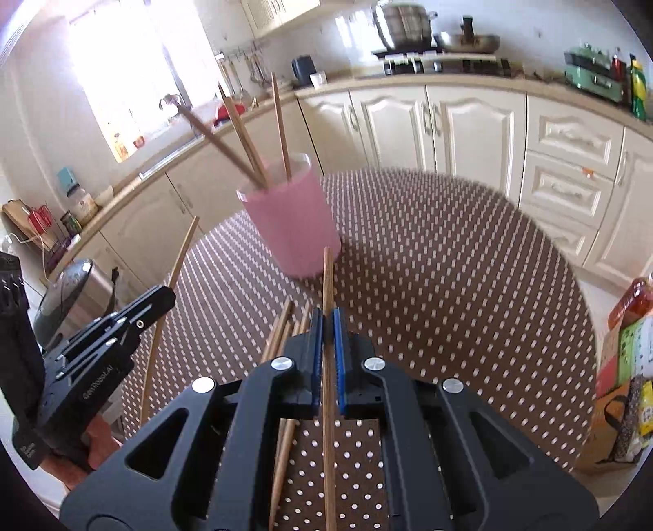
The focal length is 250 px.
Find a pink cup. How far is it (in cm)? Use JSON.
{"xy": [291, 216], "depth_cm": 23.1}
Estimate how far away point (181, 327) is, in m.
0.278
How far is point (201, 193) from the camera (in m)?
1.133
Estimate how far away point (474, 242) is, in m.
0.243
